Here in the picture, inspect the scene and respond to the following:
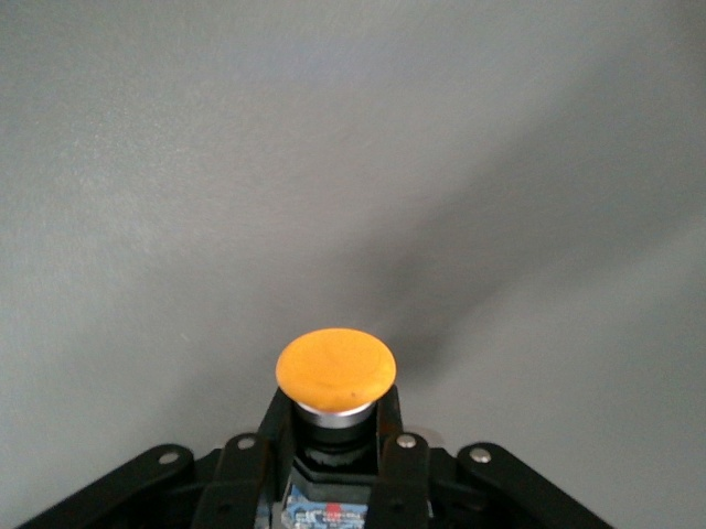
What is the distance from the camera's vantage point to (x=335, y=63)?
0.597ft

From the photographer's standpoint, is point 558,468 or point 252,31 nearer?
point 252,31

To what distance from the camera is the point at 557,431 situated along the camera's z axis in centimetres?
25.6

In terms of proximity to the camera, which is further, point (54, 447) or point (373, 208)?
point (54, 447)

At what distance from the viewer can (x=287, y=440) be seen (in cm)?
13.6

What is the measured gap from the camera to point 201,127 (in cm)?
18.7

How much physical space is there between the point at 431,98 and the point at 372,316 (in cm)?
10.9

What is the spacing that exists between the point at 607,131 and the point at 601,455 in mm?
197

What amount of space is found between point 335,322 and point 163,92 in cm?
13.3

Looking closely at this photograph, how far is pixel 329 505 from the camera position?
0.151m

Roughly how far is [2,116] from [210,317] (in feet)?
0.406

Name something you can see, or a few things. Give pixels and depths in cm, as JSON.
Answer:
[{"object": "yellow-capped button", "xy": [333, 371], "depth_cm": 14.3}]

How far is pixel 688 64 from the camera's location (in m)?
0.192

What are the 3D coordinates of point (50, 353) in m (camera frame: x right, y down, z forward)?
(-0.158, 0.045, 0.218)

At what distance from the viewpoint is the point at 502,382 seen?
242mm

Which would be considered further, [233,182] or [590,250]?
[590,250]

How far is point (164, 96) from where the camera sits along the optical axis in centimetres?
18.2

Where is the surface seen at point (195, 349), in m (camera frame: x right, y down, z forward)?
(-0.084, 0.044, 0.223)
